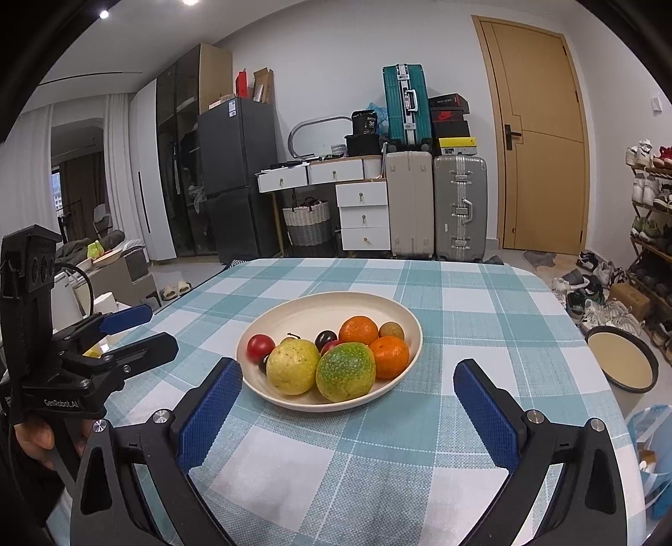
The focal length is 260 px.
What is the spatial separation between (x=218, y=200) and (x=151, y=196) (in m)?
1.29

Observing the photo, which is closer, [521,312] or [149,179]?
[521,312]

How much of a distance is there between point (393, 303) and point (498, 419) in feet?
0.80

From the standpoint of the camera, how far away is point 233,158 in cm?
170.8

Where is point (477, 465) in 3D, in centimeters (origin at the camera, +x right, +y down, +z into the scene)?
(9.2, 12.4, 13.5)

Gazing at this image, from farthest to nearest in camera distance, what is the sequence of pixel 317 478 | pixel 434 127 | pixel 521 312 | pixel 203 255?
pixel 203 255 > pixel 434 127 > pixel 521 312 > pixel 317 478

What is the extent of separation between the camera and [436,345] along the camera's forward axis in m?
0.27

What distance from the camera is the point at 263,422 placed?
194 millimetres

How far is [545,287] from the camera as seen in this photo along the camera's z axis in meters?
0.35

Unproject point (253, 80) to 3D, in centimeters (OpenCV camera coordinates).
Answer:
(-92.4, -204.5, 174.7)

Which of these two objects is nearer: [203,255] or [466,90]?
[466,90]

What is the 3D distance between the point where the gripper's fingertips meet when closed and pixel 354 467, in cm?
9.2

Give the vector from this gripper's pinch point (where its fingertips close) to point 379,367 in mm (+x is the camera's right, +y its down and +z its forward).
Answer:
(26, 29, 86)

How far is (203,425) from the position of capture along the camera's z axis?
2.73 inches

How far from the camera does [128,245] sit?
4.047 feet

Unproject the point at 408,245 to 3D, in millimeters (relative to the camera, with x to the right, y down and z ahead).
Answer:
(407, -312, 1681)

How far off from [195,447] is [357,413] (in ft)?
0.52

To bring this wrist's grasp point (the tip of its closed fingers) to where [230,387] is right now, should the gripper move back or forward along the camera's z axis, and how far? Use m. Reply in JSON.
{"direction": "back", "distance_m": 0.033}

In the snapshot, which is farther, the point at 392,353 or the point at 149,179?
the point at 149,179

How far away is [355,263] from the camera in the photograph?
1.733 ft

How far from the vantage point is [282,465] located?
0.513 ft

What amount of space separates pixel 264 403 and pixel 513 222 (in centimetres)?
222.3

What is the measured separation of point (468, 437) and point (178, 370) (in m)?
0.32

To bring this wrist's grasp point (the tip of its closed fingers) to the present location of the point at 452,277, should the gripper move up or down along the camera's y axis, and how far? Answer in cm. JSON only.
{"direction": "up", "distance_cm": 6.0}

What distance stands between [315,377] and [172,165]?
2.88m

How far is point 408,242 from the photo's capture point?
167.1 centimetres

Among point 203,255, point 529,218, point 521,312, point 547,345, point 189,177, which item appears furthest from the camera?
point 203,255
